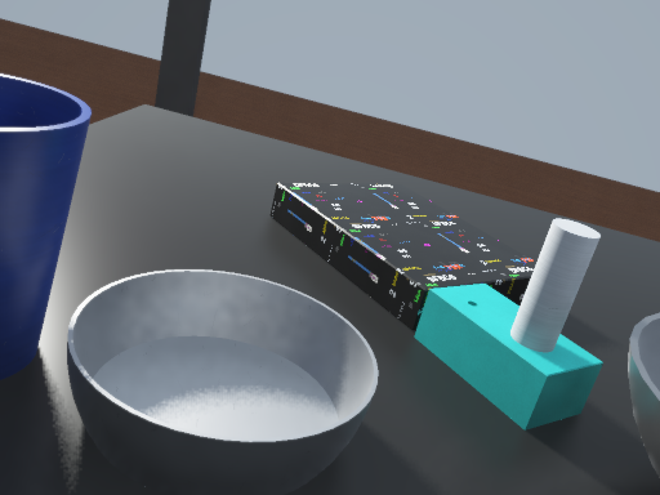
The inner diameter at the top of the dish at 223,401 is 11 centimeters.
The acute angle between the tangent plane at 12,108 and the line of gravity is 7 deg.
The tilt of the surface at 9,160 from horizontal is 83 deg.
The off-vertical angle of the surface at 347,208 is 90 deg.
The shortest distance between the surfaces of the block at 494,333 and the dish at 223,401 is 7 centimeters.
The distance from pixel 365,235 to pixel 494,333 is 11 centimeters.
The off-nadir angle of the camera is 68 deg.
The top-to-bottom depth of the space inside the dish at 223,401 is 3 centimeters.
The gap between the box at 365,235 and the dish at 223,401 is 8 centimeters.
